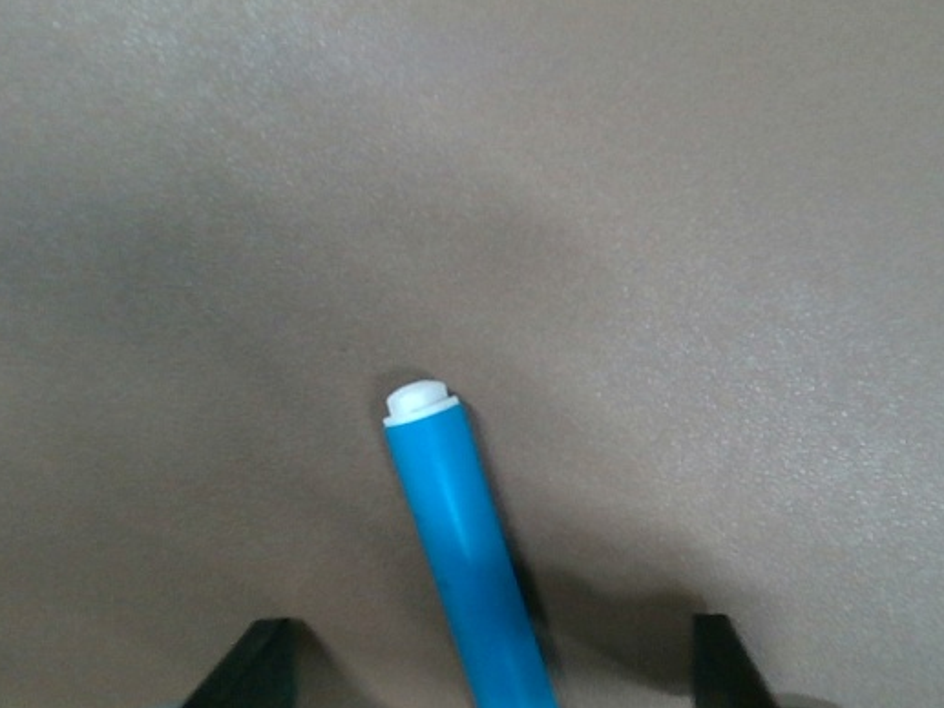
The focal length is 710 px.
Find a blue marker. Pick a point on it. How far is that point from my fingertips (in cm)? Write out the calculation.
Where the fingertips would meet: at (492, 632), depth ≈ 16.4 cm
Blue marker: at (428, 426), depth ≈ 12.9 cm
Ahead = object depth - fingertip depth = 12.9 - 16.4 = -3.5 cm
Right of the fingertips ≈ -0.9 cm
Down from the fingertips ≈ -5.0 cm
Straight-line distance = sqrt(ahead^2 + right^2 + down^2) = sqrt((-3.5)^2 + (-0.9)^2 + (-5.0)^2) = 6.2 cm
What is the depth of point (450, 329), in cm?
14.1
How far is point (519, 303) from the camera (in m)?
0.14
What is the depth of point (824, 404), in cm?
14.3
